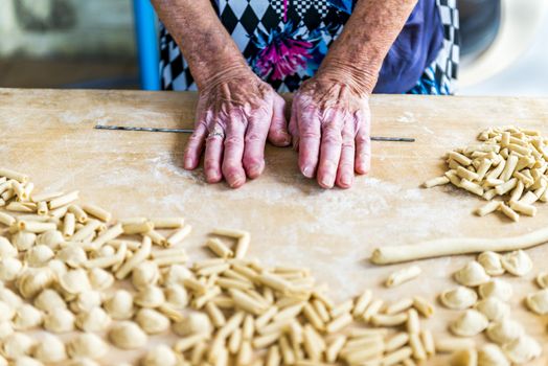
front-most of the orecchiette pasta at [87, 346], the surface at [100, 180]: The orecchiette pasta at [87, 346].
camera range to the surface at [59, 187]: 108.4 centimeters.
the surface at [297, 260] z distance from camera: 97.5 centimeters.
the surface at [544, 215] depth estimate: 104.8 centimeters.
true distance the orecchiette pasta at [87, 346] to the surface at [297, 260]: 23.6 centimeters.
